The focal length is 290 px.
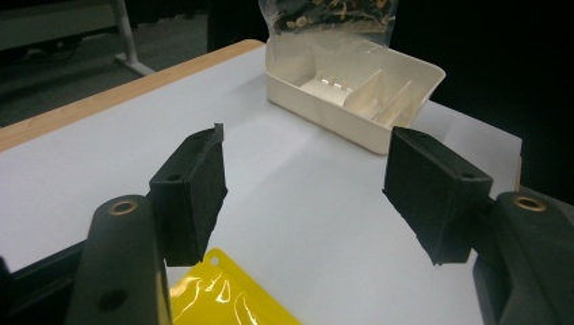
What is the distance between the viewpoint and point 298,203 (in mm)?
327

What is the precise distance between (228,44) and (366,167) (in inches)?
53.83

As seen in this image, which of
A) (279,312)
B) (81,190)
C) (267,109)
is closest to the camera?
(279,312)

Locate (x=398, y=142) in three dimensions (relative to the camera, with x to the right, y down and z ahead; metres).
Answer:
(0.038, -0.007, 0.099)

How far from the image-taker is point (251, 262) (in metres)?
0.27

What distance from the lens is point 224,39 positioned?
151.1 centimetres

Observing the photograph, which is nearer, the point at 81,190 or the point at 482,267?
the point at 482,267

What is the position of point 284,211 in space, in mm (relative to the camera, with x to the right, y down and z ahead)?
(-2, 53, 316)

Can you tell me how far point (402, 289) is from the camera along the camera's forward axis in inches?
10.59

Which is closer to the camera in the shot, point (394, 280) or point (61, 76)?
point (394, 280)

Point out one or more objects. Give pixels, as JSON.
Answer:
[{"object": "tray", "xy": [351, 87]}]

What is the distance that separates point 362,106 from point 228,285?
33.6cm

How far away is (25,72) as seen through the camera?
1579 mm

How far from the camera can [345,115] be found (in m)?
0.39

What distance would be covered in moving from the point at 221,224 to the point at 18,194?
0.20m

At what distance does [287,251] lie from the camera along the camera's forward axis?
0.28 meters

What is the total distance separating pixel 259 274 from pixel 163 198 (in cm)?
20.8

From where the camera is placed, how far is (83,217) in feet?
0.92
